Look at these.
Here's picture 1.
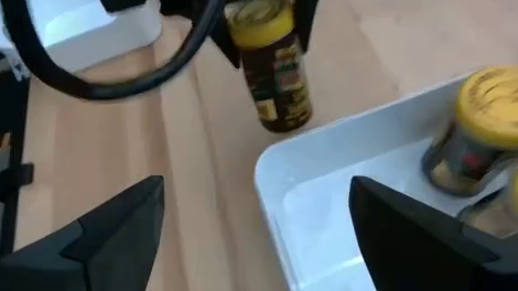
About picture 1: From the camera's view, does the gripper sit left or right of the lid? left
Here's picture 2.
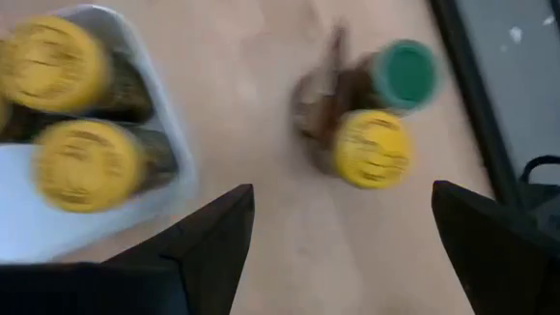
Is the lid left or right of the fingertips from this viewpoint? right
